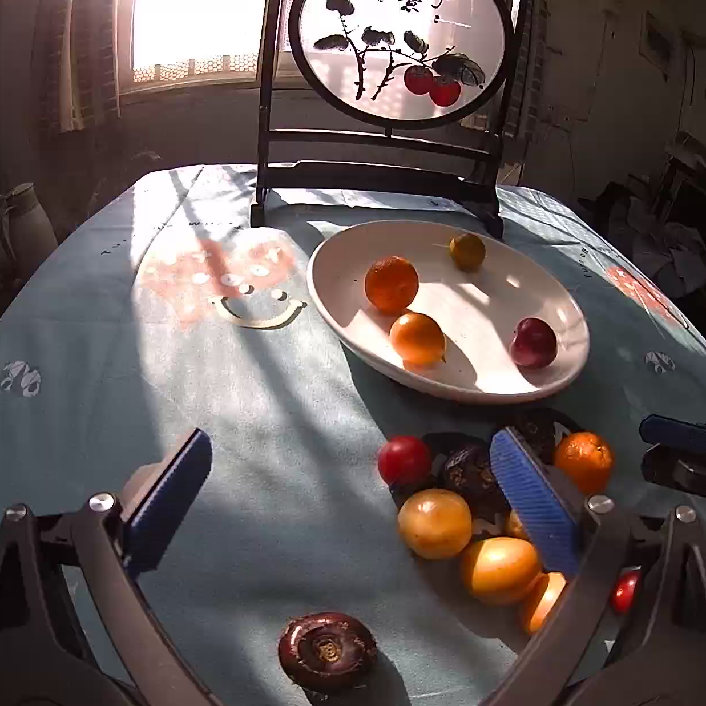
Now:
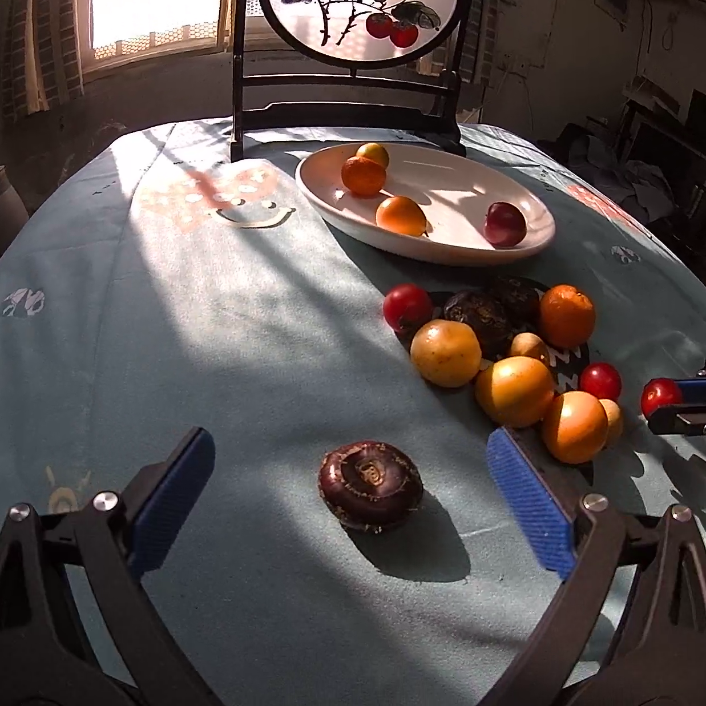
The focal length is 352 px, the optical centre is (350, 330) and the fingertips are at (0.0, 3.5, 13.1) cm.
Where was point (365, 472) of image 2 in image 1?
[322, 648]
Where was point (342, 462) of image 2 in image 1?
[301, 638]
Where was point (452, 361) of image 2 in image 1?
[435, 547]
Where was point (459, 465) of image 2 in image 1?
[423, 636]
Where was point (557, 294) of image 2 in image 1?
[576, 447]
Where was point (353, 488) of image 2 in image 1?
[306, 665]
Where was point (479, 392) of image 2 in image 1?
[462, 566]
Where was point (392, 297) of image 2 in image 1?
[391, 450]
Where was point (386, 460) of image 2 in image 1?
[345, 640]
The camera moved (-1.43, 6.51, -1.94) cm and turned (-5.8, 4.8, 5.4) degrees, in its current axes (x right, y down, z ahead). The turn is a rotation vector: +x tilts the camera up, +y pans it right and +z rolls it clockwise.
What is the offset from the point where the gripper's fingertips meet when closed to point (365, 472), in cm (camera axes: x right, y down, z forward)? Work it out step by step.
Same point in image 1: (322, 648)
Lens distortion: too large to triangulate
Depth by eye ≈ 13.1 cm
Right of the camera ≈ 0.6 cm
Down from the camera ≈ 5.6 cm
From the fingertips = (right, down, depth) − fingertips = (0.6, 5.6, 13.1) − (0.0, 3.5, 13.1) = (0.6, 2.1, 0.0) cm
Between the fingers? no
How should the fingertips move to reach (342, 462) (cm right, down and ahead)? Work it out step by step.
Same point in image 1: (301, 638)
Lens distortion: too large to triangulate
Depth by eye ≈ 13.2 cm
Right of the camera ≈ -0.3 cm
Down from the camera ≈ 5.2 cm
From the fingertips = (right, down, depth) − fingertips = (-0.3, 5.2, 13.2) − (0.0, 3.5, 13.1) = (-0.3, 1.7, 0.1) cm
Between the fingers? maybe
